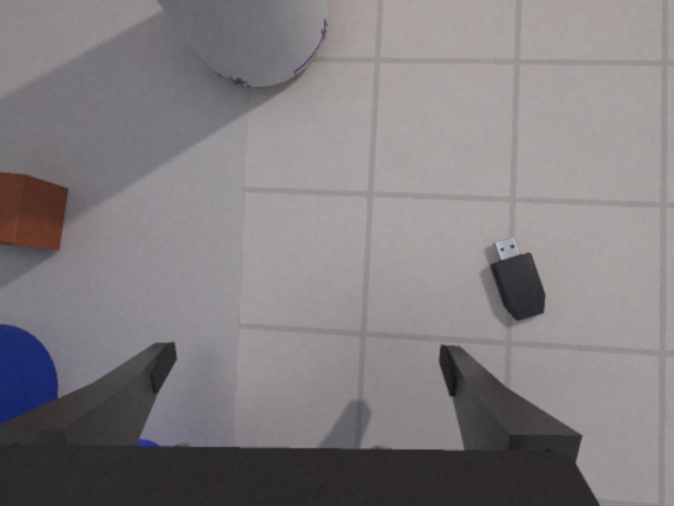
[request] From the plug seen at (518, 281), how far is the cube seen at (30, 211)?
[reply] roughly 17 cm
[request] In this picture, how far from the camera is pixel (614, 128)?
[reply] 17 cm from the camera.
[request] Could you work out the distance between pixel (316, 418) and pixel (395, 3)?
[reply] The distance is about 16 cm.
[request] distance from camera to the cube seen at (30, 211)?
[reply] The cube seen at (30, 211) sits about 17 cm away.
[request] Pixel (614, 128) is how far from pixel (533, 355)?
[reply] ~9 cm
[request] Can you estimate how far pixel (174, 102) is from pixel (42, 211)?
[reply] ~6 cm
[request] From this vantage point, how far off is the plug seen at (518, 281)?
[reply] Looks like 17 cm.
